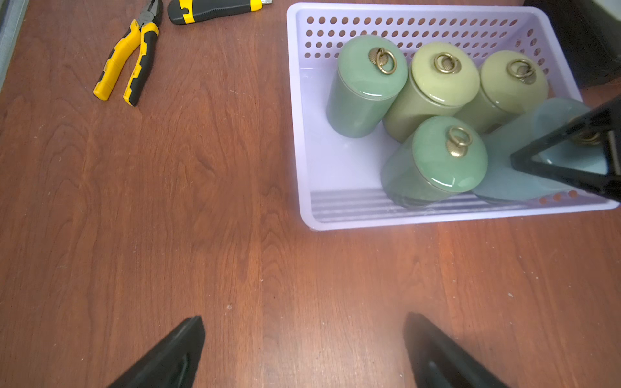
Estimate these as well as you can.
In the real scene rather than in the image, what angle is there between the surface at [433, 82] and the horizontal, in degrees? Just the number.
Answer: 19
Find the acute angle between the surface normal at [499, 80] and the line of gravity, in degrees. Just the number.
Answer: 16
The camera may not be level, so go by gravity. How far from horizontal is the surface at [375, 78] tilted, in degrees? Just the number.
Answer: 18
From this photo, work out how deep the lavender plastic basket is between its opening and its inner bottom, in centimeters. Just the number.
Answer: 8
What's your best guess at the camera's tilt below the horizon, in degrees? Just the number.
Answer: 73
